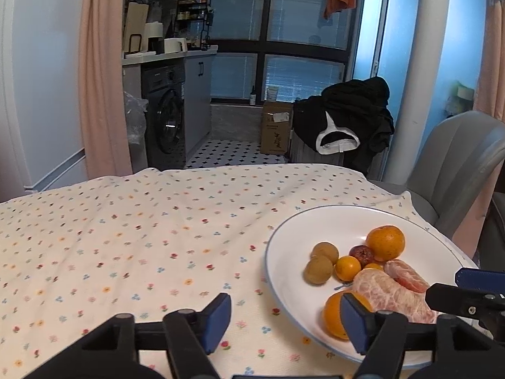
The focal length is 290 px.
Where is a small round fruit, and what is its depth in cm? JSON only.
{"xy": [386, 240], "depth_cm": 28.3}
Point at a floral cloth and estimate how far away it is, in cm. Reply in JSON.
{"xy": [148, 244], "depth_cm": 28.4}
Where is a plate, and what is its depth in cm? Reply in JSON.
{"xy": [346, 226], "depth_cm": 32.0}
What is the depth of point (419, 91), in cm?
100.9
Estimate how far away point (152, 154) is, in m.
1.506
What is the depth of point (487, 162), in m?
0.716
